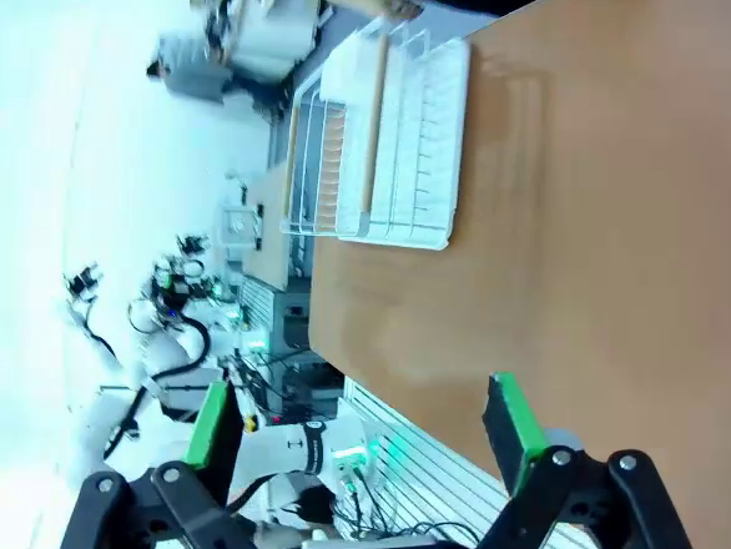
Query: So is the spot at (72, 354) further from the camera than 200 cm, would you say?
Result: yep
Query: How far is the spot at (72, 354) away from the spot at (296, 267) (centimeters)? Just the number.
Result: 372.8
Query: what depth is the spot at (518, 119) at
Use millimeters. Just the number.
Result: 504
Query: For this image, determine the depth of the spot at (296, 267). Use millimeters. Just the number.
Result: 2166
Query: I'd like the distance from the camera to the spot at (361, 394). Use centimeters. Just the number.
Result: 109.9
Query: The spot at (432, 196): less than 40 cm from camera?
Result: nope
